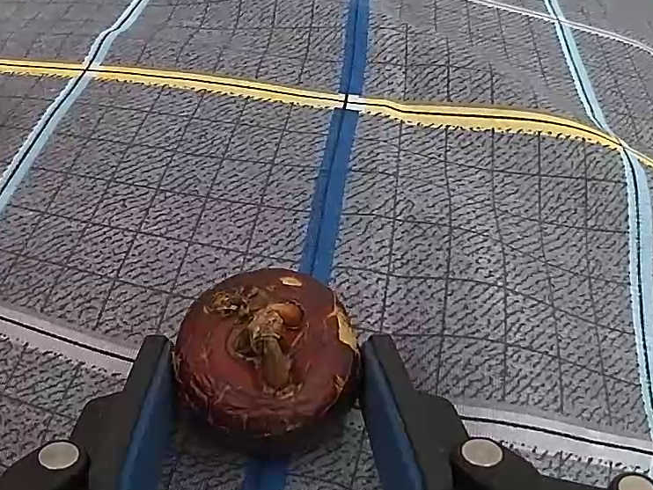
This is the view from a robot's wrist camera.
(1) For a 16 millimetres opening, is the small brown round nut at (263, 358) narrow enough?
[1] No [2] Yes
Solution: 1
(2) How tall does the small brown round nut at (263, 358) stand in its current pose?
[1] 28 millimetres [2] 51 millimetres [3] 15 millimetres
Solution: 1
